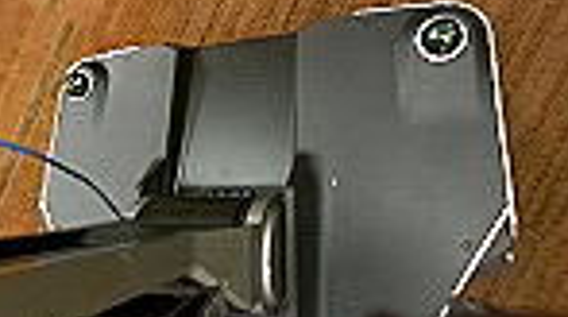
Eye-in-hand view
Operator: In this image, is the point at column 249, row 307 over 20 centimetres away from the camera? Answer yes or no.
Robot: Yes.
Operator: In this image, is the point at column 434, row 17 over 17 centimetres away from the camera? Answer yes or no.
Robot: Yes.
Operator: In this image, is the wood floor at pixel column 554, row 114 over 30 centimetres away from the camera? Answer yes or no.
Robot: Yes.
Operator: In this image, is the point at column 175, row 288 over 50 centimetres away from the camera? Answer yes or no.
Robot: No.
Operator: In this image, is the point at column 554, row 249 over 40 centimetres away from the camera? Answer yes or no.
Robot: Yes.
